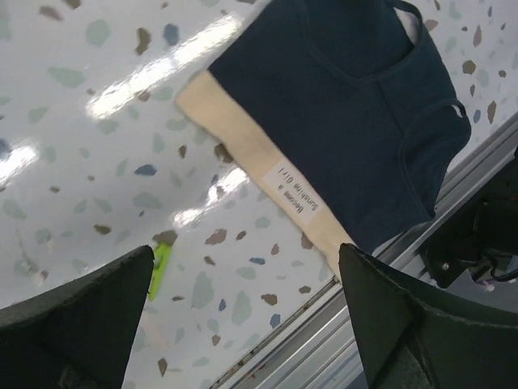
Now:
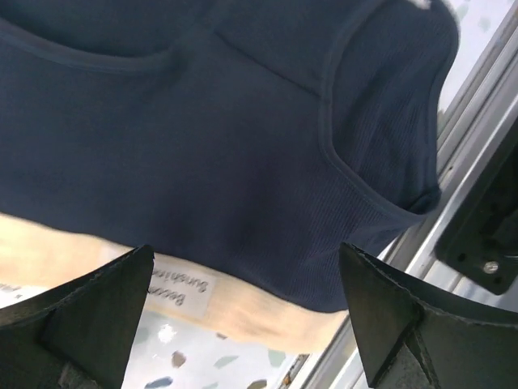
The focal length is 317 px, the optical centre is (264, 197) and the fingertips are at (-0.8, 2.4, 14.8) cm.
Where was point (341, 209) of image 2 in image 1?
[395, 195]
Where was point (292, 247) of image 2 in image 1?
[366, 205]
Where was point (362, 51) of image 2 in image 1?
[429, 123]
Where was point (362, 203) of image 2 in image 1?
[407, 196]
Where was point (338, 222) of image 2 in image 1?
[391, 202]
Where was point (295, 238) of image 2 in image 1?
[368, 200]
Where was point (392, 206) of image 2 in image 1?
[420, 205]
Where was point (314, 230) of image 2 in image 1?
[378, 201]
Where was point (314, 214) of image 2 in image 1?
[382, 192]
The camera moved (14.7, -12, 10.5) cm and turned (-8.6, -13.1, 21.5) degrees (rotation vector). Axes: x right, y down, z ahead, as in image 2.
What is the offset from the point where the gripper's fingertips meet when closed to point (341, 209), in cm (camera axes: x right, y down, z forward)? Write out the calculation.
In image 1: (395, 195)
Lens distortion: small
Corrected for the turn = (395, 195) rotated by (8.6, 13.1, -21.5) degrees = (472, 73)
Shift in y = 73 - 209 = -136 px
Pixels from centre = 73 - 197 = -124 px
Depth = (focal length * move down - pixels from centre * move ahead) / shift = (317 * (-12) - (-124) * 10.5) / (-136) = (-3804 - (-1302)) / (-136) = -2502 / (-136) = 18.4 cm
Right of the camera = (x - centre x) * depth / focal length = (341 - 264) * 18.4 / 317 = 4.5 cm
Down from the camera = (y - centre y) * depth / focal length = (209 - 197) * 18.4 / 317 = 0.7 cm
Offset = (right, down, depth) - fingertips = (4.5, 0.7, 18.4) - (-0.8, 2.4, 14.8) = (5.3, -1.7, 3.6) cm
Would closing now pinch that exact spot? no
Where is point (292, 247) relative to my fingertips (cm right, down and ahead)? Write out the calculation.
In image 1: (366, 205)
Lens distortion: small
Corrected for the turn = (366, 205) rotated by (8.6, 13.1, -21.5) degrees = (441, 99)
Shift in x = 441 - 292 = 149 px
Pixels from centre = 441 - 264 = 177 px
Depth = (focal length * move right - pixels from centre * move ahead) / shift = (317 * 14.7 - 177 * 10.5) / 149 = (4659.9 - 1858.5) / 149 = 2801.4 / 149 = 18.8 cm
Right of the camera = (x - centre x) * depth / focal length = (292 - 264) * 18.8 / 317 = 1.7 cm
Down from the camera = (y - centre y) * depth / focal length = (247 - 197) * 18.8 / 317 = 3.0 cm
Offset = (right, down, depth) - fingertips = (1.7, 3.0, 18.8) - (-0.8, 2.4, 14.8) = (2.5, 0.6, 4.0) cm
Would closing now pinch that exact spot? no
